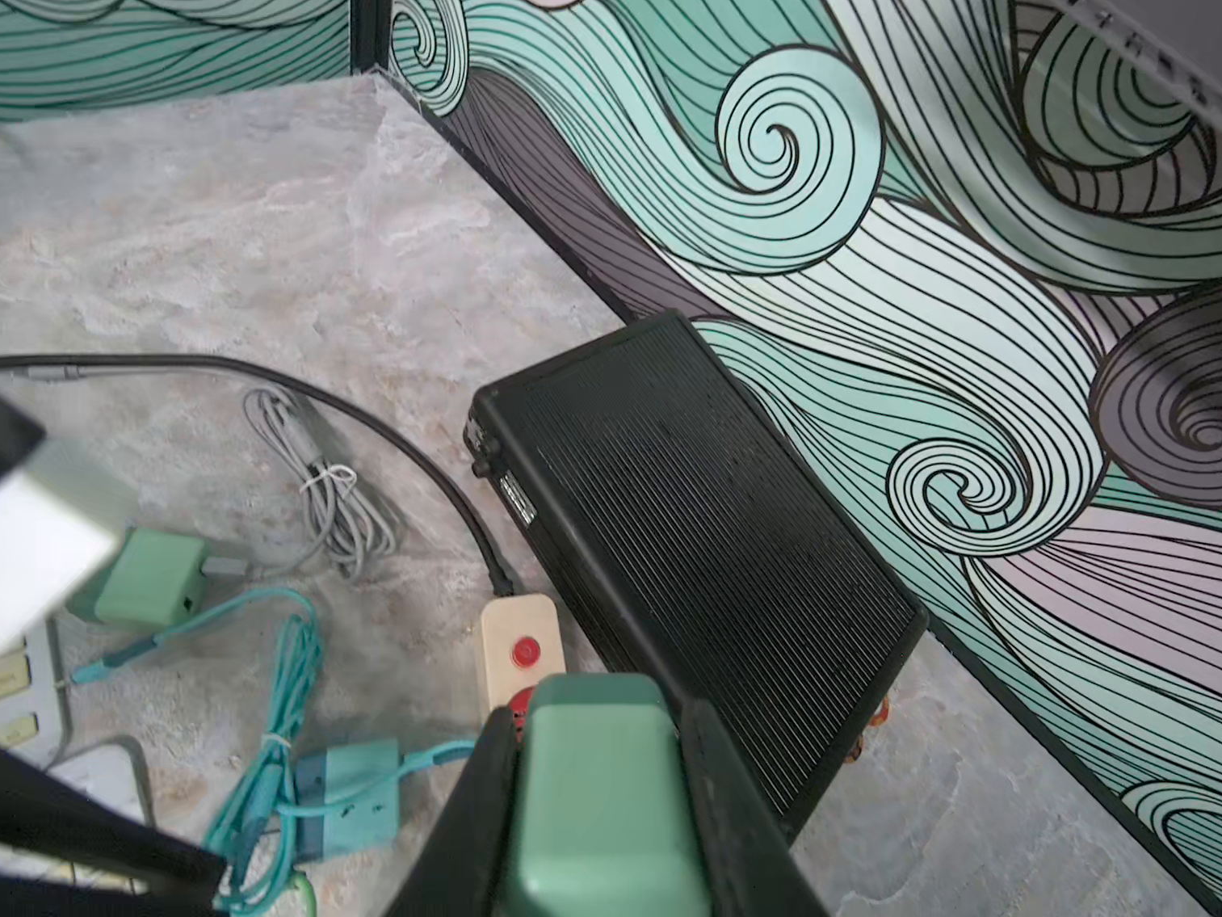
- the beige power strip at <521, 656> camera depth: 31 cm
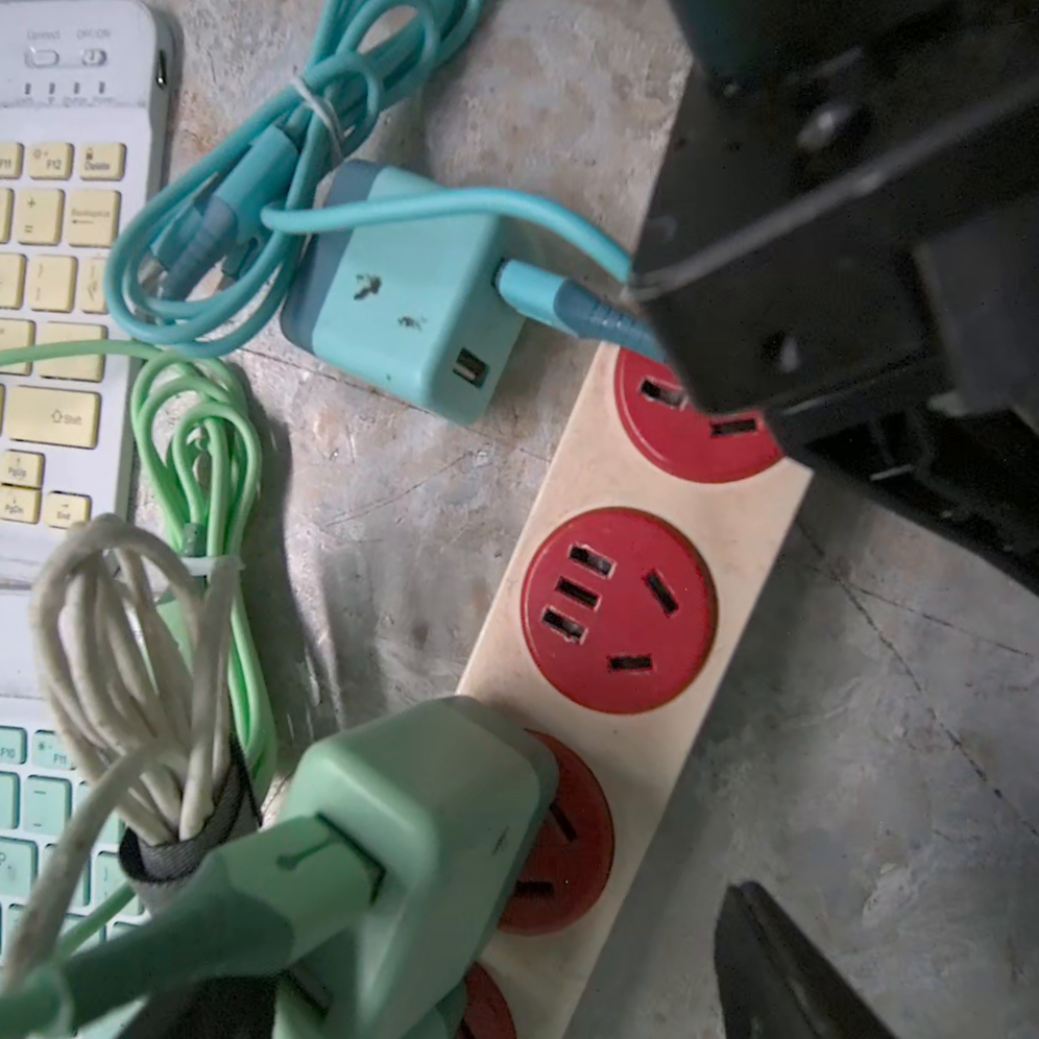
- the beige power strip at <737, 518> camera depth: 13 cm
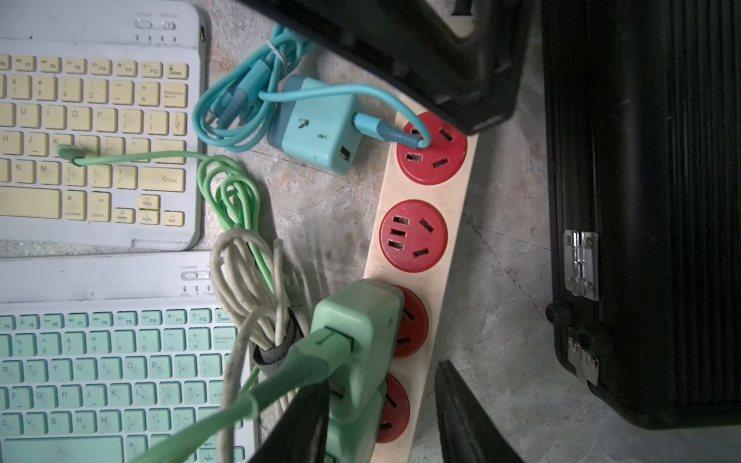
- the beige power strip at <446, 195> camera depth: 14 cm
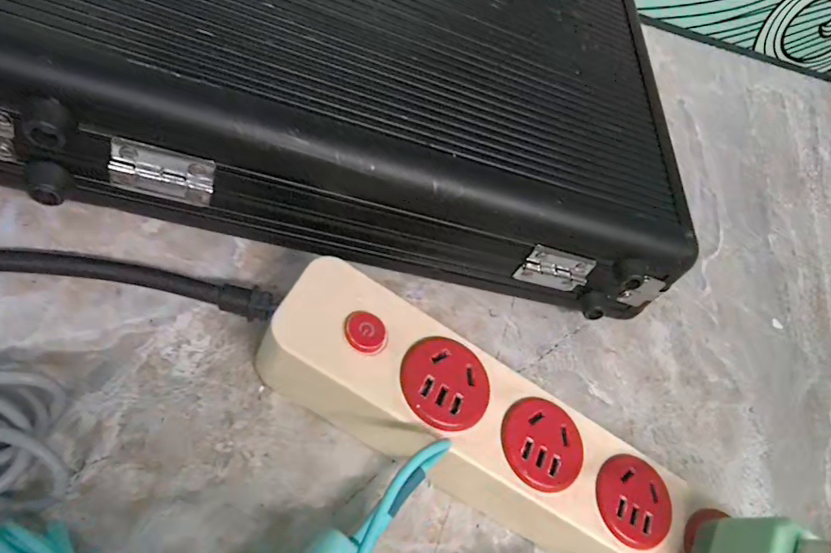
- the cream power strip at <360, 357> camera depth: 25 cm
